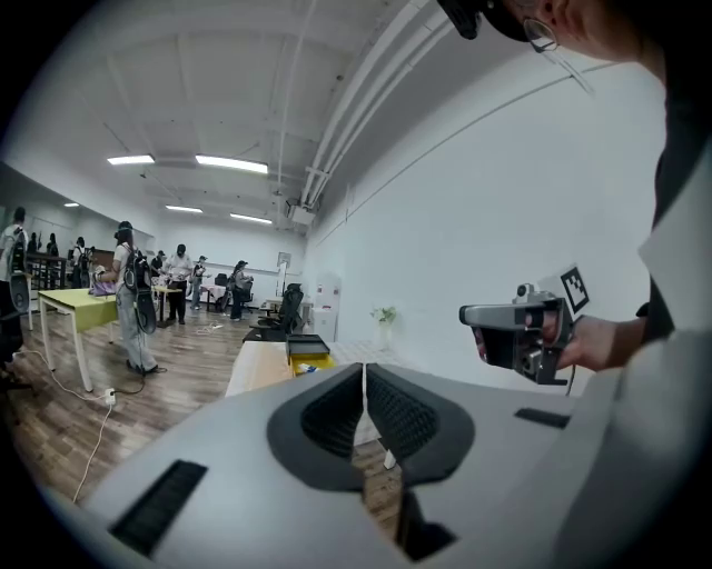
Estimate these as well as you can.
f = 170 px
<question>Next: the surface at column 253, row 146 or the surface at column 433, row 150, which is closer to the camera?</question>
<answer>surface at column 433, row 150</answer>
<question>Could you estimate how far the surface at column 464, row 257 is from the camera, in centimeters? Round it.</question>
<answer>73</answer>
<question>the camera and the box @ column 309, row 353 less than 60 cm apart?</question>
<answer>Nope</answer>
